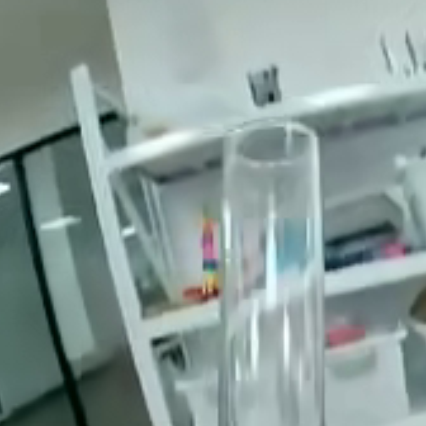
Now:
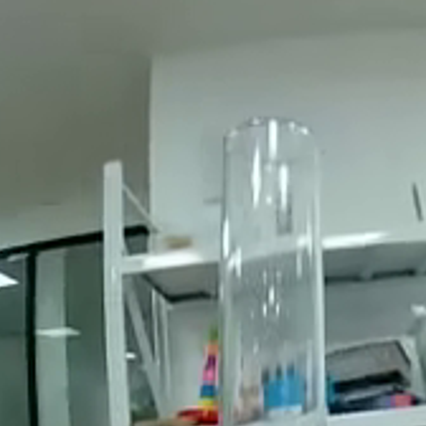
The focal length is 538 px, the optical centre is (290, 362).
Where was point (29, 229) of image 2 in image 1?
[9, 135]
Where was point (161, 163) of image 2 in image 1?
[126, 46]
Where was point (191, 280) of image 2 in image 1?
[177, 161]
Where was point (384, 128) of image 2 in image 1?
out of view
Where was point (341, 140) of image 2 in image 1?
[304, 1]
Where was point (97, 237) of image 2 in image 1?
[76, 132]
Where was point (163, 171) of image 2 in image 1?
[130, 54]
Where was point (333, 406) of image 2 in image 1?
[328, 264]
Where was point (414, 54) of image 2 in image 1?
out of view
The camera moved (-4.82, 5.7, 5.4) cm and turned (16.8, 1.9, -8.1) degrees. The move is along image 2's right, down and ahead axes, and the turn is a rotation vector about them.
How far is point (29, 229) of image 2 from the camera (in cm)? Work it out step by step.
Same point in image 1: (9, 135)
Lens distortion: too large to triangulate
Depth ≈ 321.2 cm
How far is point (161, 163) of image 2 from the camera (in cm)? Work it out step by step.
Same point in image 1: (126, 46)
Lens distortion: too large to triangulate
Depth ≈ 189.1 cm
